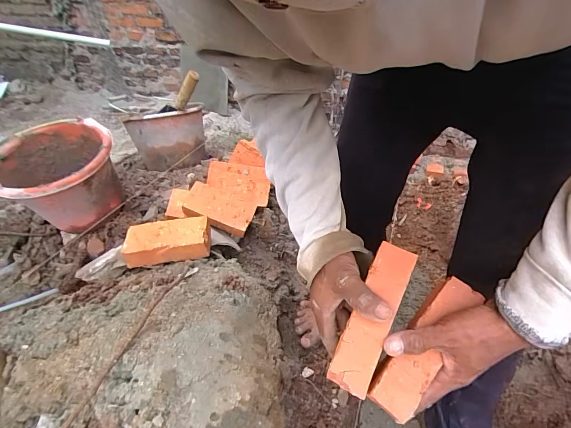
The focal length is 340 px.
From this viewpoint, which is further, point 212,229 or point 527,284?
point 212,229

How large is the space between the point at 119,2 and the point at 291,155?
209.0cm

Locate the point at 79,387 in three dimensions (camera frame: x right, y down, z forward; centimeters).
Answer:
(-22.2, 18.8, 38.0)

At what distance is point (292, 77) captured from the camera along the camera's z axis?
36.5 centimetres

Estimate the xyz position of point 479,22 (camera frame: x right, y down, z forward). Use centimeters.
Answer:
(12.2, -12.1, 21.4)

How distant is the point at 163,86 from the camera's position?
2134mm

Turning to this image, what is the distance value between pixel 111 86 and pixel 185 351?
2.34 meters

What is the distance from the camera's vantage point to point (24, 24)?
2.20 meters

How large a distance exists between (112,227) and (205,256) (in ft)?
1.31

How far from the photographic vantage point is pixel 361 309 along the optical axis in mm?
335

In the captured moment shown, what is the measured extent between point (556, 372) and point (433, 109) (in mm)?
526

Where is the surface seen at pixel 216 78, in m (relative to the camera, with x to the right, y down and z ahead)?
(-0.372, -0.728, 1.876)

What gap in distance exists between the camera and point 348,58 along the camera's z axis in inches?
10.37

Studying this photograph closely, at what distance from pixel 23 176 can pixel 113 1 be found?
1499 mm

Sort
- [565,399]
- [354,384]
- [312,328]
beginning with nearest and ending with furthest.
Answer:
[354,384] → [565,399] → [312,328]

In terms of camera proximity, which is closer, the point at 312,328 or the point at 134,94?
the point at 312,328

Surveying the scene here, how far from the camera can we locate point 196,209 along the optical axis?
774 millimetres

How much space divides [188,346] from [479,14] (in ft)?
1.30

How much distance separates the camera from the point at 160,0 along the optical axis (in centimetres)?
27.2

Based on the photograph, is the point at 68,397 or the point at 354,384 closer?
the point at 354,384

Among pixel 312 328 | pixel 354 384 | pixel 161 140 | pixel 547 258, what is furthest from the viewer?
pixel 161 140

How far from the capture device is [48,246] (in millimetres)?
922

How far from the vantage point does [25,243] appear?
3.106 feet
